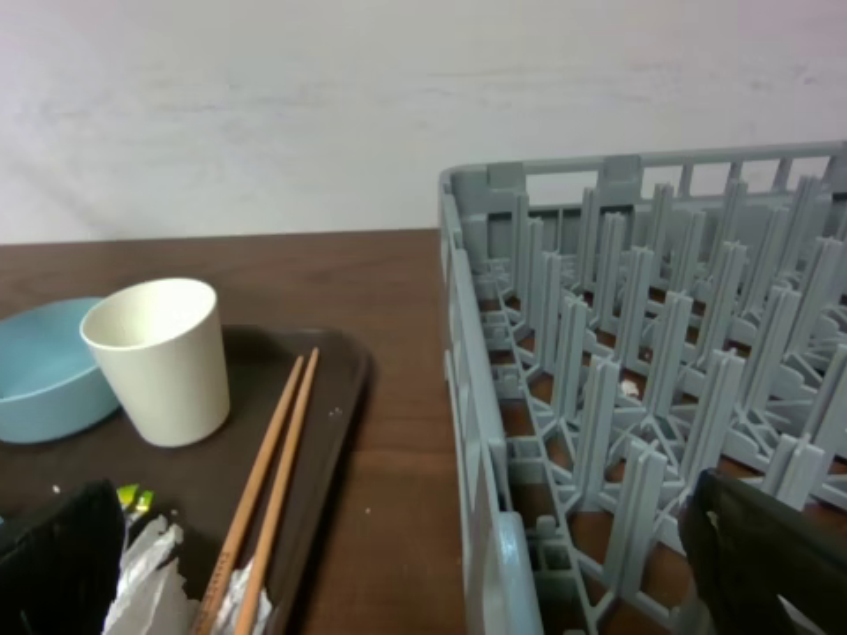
**Question:** Give me the in-plane correction for aiming the gripper at the wooden chopstick at pixel [228, 556]. Measure in inches. Count right and up as positive.
**Answer:** (-3.1, -5.8)

**Question:** Going 2 in along the direction the fingers point: short of the wooden chopstick at pixel [228, 556] still? Answer yes or no.
**Answer:** Yes

